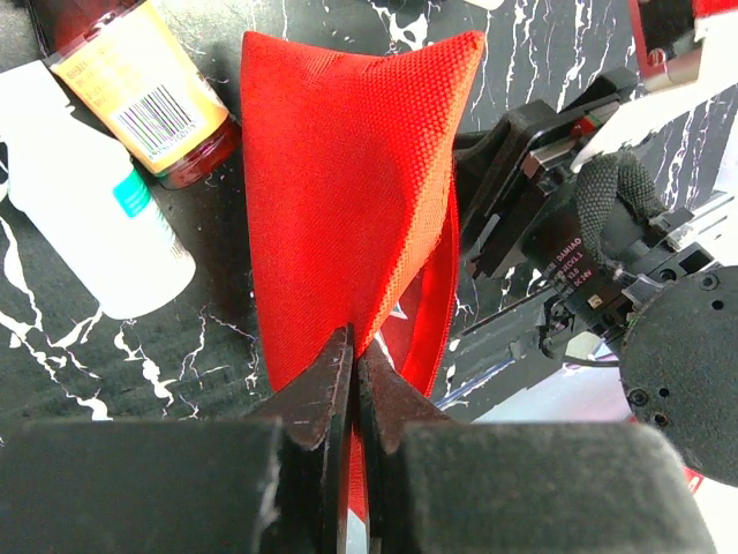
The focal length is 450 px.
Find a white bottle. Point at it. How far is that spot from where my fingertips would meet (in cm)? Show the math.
Where the fingertips would meet: at (355, 337), depth ≈ 14.9 cm
White bottle: at (75, 184), depth ≈ 16.4 cm
Forward = object depth - fingertip depth = 16.4 - 14.9 = 1.5 cm
Right of the fingertips ≈ -10.3 cm
Down from the fingertips ≈ -5.4 cm
Straight-line distance = sqrt(forward^2 + right^2 + down^2) = sqrt(1.5^2 + (-10.3)^2 + (-5.4)^2) = 11.7 cm
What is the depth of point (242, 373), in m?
0.291
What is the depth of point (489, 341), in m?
0.437
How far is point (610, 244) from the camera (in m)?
0.191
